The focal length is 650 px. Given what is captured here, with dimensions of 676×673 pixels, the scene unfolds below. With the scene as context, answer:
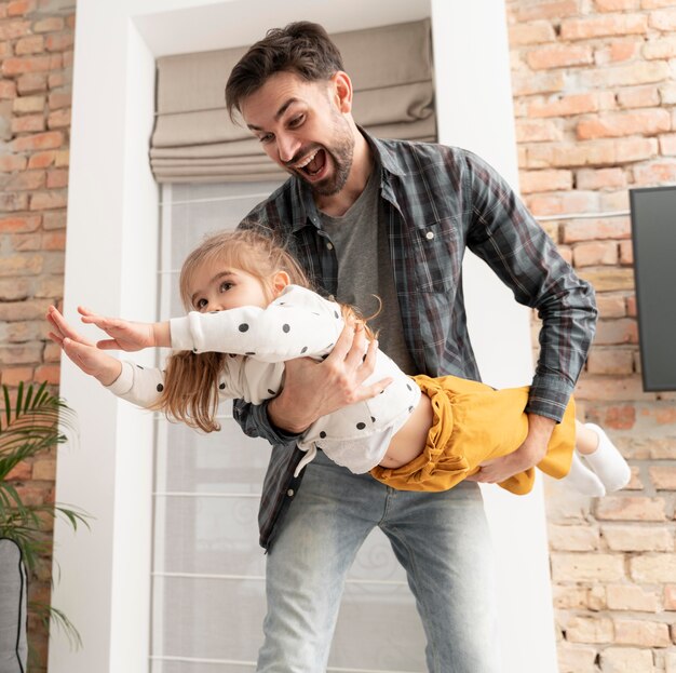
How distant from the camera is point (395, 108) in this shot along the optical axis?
7.69ft

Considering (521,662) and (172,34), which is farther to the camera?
(172,34)

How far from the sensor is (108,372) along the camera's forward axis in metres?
1.14

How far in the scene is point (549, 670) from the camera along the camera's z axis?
187 centimetres

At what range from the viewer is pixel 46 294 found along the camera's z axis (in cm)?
254

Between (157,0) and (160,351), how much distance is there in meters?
1.33

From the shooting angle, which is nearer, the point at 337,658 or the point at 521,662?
the point at 521,662

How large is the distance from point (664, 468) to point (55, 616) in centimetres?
202

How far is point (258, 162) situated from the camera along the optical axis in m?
2.49

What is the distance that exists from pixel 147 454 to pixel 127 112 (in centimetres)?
128

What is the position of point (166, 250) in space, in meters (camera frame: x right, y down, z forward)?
(-0.69, -0.35, 2.63)

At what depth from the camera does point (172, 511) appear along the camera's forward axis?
97.4 inches

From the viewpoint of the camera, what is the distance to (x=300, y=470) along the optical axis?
143 centimetres

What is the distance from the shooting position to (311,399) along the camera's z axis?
1177 millimetres

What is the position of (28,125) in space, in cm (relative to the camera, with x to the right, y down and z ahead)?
(-126, -86, 265)

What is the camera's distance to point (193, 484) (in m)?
2.47

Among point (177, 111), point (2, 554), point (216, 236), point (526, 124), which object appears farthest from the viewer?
point (177, 111)

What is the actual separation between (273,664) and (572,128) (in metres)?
1.86

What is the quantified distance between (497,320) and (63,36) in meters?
2.11

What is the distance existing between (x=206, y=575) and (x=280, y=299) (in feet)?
5.28

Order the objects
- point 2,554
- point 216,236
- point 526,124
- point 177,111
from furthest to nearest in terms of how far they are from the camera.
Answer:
point 177,111, point 526,124, point 2,554, point 216,236

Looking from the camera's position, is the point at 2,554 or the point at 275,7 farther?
the point at 275,7

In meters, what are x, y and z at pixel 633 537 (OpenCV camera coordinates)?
(0.90, 0.61, 1.99)
